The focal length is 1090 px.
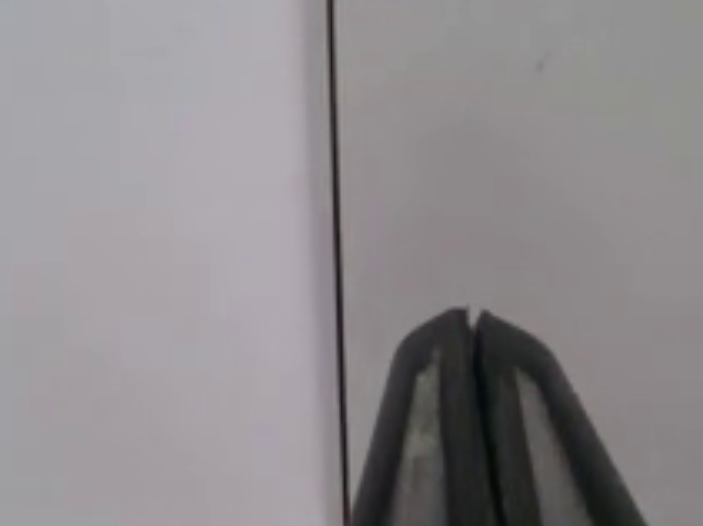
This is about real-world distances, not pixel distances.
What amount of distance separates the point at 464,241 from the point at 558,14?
108 millimetres

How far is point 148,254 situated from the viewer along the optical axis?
0.835 meters

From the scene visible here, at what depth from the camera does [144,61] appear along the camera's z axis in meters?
0.746

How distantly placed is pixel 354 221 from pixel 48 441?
560 mm

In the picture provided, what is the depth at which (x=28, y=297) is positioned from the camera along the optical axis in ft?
2.806

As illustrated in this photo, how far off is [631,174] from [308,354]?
1.437 ft

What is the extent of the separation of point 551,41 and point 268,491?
2.140ft

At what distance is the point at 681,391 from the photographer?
56.8cm

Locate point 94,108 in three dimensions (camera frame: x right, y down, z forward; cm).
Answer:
(-17.3, -10.2, 76.4)

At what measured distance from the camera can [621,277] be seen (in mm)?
515

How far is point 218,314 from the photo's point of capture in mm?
874

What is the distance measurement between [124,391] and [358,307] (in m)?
0.460

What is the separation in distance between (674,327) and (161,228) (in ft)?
1.369

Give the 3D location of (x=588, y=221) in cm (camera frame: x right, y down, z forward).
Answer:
(10.6, -1.8, 49.5)

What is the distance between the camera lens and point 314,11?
416mm

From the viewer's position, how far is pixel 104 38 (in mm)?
734

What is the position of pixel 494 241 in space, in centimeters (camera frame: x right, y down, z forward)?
(6.4, -0.9, 49.6)

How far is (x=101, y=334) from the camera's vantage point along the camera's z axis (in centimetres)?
87.9
